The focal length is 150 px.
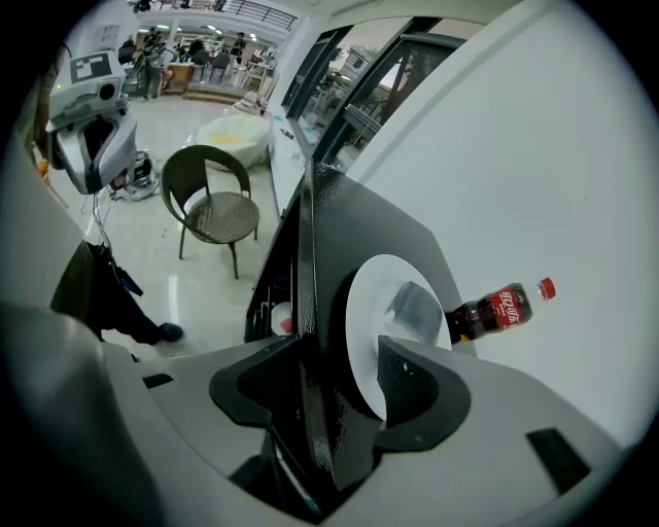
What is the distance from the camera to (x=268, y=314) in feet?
1.86

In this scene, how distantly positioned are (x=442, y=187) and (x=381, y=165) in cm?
26.2

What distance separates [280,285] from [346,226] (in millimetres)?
382

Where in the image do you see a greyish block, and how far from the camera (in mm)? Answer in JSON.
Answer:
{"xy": [417, 310], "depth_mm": 116}

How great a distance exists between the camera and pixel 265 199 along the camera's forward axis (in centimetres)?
144.7

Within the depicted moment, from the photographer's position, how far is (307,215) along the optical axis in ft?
0.47

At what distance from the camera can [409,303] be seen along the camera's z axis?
11.7 cm

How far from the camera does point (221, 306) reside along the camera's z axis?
0.85m

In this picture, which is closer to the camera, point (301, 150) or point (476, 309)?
point (476, 309)

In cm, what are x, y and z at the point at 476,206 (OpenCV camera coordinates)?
(34.4, -13.8, 29.3)

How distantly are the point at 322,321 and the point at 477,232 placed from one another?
416 mm

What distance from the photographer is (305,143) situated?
1.65 metres

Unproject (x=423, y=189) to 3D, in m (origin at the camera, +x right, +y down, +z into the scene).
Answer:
(0.260, -0.216, 0.404)

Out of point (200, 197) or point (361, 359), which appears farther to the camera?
point (200, 197)

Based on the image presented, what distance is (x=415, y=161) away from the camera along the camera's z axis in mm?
414

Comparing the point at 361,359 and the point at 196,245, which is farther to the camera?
the point at 196,245

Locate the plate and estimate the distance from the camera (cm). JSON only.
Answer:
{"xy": [376, 300], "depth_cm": 11.4}

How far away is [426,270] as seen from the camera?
0.740 ft

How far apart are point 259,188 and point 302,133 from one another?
1133mm
